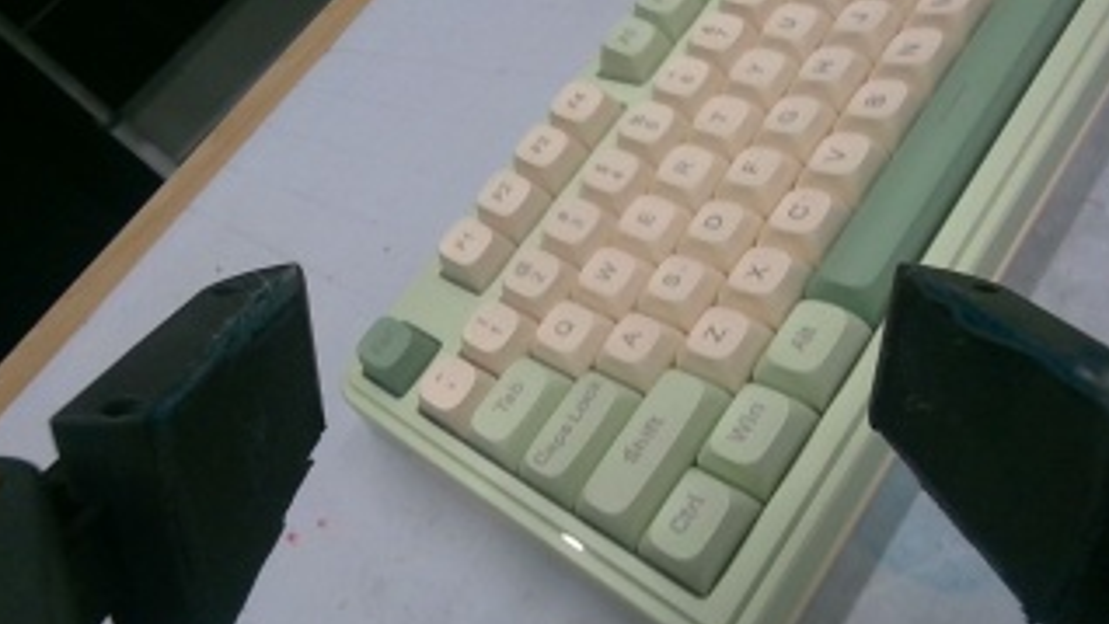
Which one's nearer, the green spacebar at 887,231 or the keyboard at 817,123? Reply in plain English.
Answer:
It looks like the green spacebar is nearer.
Does the Ctrl key at 709,510 surpass 4.2 centimetres in width? Answer yes or no.
Answer:
no
What is the direct line distance between the green spacebar at 887,231 and the Ctrl key at 709,510? Reply in plain English.
Answer:
Looks like 8 centimetres.
Estimate the camera's range to the Ctrl key at 709,510. Reply in plain English.
Answer:
Approximately 15 centimetres.
